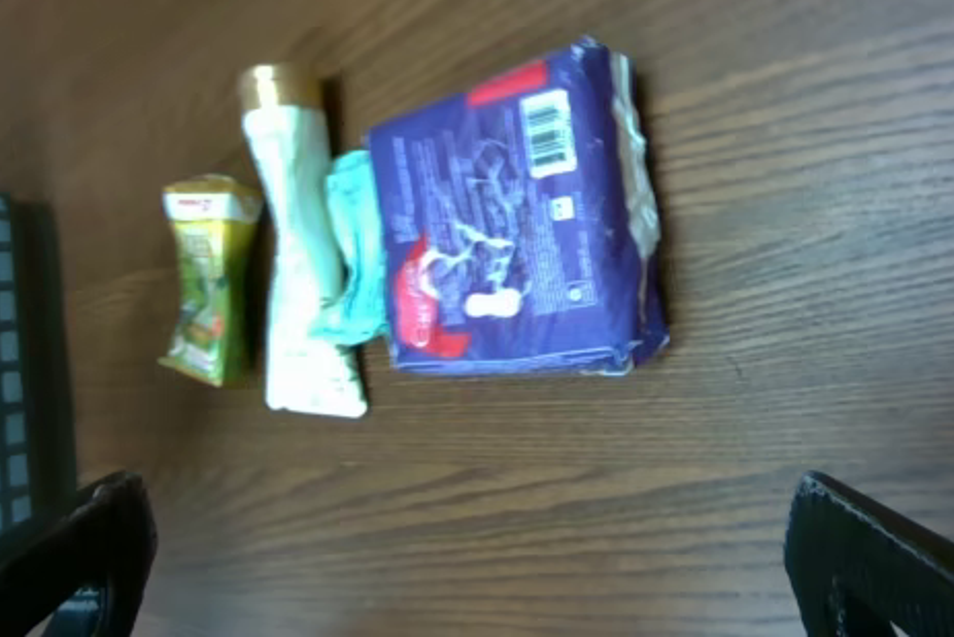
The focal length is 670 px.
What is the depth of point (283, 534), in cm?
45.2
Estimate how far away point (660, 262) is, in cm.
30.1
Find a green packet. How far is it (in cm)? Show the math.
Position in the image: (213, 205)
Edge pixels: (195, 376), (215, 177)
Span in the image = sqrt((215 - 195)^2 + (376 - 177)^2) = 200 px
Real span: about 13.1 cm
Depth = focal length * real span / span in the image = 670 * 13.1 / 200 = 43.9 cm
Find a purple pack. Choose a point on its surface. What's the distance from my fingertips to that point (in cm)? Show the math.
Where the fingertips would meet: pixel (464, 508), depth: about 9.5 cm
Purple pack: pixel (520, 215), depth: about 27.5 cm
Ahead = object depth - fingertip depth = 27.5 - 9.5 = 18.0 cm
Right of the fingertips: about 2.3 cm
Down from the fingertips: about -5.4 cm
Total distance = sqrt(ahead^2 + right^2 + down^2) = sqrt(18.0^2 + 2.3^2 + (-5.4)^2) = 18.9 cm
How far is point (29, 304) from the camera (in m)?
0.621
